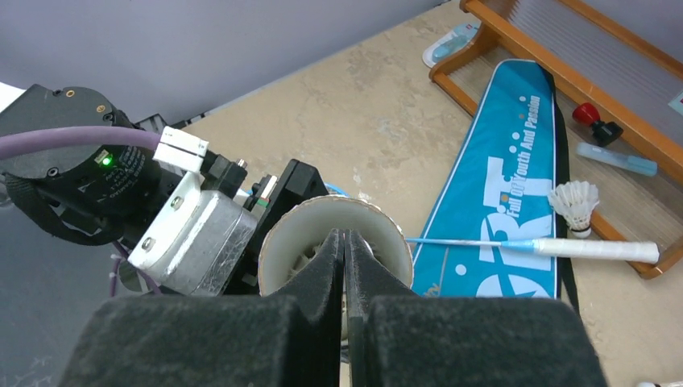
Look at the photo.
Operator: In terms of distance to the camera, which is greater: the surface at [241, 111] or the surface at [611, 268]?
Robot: The surface at [241, 111] sits farther back.
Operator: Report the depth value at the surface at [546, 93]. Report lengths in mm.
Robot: Depth: 605 millimetres.
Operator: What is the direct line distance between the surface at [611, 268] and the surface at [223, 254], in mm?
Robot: It comes to 586 millimetres.
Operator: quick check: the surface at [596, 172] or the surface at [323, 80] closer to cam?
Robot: It's the surface at [596, 172].
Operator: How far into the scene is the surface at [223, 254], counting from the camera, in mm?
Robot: Around 145 millimetres.
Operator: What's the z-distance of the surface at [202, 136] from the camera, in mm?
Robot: Roughly 680 millimetres from the viewpoint.
